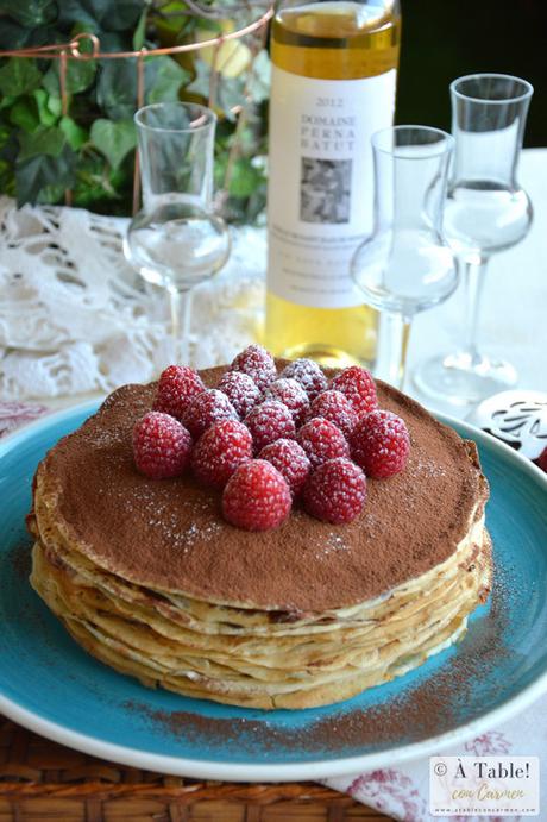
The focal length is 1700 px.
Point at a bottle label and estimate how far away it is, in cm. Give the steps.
Location: (322, 182)
Edge pixels: (308, 303), (334, 80)
Span in the image = √((334 − 308)² + (303 − 80)²) = 225 px
Actual span ≈ 11.1 cm
Distance from the camera = focal length × actual span / span in the image = 1700 × 11.1 / 225 = 83.9 cm
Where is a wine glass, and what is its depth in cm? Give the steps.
Location: (482, 221)
Edge pixels: (463, 402), (496, 74)
Span in the image = √((496 − 463)² + (402 − 74)²) = 330 px
Actual span ≈ 16.5 cm
Distance from the camera = focal length × actual span / span in the image = 1700 × 16.5 / 330 = 85.0 cm
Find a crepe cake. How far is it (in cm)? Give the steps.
Location: (264, 581)
Edge pixels: (36, 556), (489, 581)
Span in the image = √((489 − 36)² + (581 − 556)²) = 454 px
Actual span ≈ 16.8 cm
Distance from the camera = focal length × actual span / span in the image = 1700 × 16.8 / 454 = 62.9 cm
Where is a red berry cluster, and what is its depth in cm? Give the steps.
Location: (274, 438)
Edge pixels: (136, 426), (407, 450)
Span in the image = √((407 − 136)² + (450 − 426)²) = 272 px
Actual span ≈ 10.5 cm
Distance from the camera = focal length × actual span / span in the image = 1700 × 10.5 / 272 = 65.6 cm
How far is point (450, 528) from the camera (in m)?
0.644
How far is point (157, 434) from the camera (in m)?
0.648
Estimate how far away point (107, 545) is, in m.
0.625
